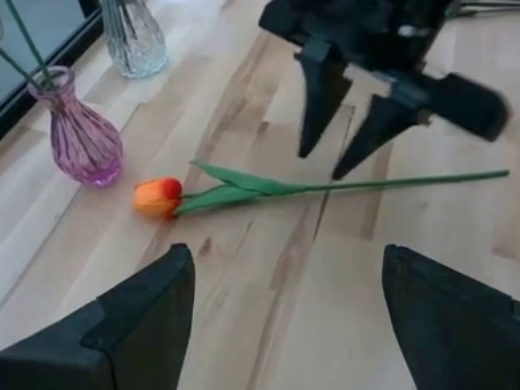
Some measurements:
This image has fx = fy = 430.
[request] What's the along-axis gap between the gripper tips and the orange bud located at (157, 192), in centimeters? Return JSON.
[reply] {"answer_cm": 24.6}
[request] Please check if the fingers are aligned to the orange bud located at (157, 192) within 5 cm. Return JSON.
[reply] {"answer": false}
